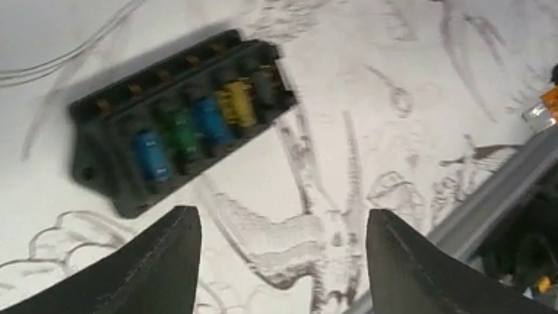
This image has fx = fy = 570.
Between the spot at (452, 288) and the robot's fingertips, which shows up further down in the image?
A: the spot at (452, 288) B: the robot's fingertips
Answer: A: the spot at (452, 288)
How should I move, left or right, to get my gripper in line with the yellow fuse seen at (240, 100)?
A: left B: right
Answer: A: left
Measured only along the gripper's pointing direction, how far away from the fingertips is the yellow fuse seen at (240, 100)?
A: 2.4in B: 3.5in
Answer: B: 3.5in
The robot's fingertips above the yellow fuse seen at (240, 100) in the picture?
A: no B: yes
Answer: A: no
